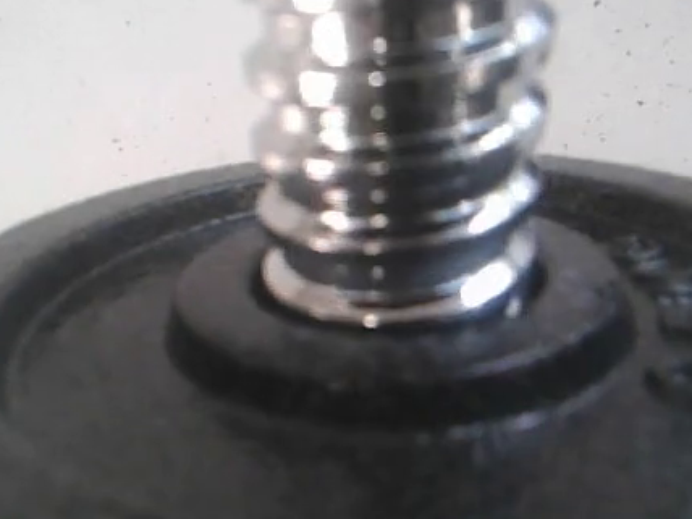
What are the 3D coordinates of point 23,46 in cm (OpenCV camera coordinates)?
(-7.3, -4.9, 18.5)

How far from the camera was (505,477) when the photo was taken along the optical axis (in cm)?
6.8

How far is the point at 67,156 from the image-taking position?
0.616 feet

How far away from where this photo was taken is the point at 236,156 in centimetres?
18.7

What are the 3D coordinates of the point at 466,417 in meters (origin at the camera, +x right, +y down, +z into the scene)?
(0.012, 0.015, 0.077)

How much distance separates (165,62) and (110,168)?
0.03 meters

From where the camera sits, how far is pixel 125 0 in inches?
7.24

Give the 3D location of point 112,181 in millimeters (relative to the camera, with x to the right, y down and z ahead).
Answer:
(-54, -18, 188)

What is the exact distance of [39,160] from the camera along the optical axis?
0.19 metres

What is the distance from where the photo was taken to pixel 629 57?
0.18m

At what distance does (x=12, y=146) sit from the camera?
18.8 centimetres

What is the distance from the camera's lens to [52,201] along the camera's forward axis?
18.9cm

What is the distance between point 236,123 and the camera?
0.19 m
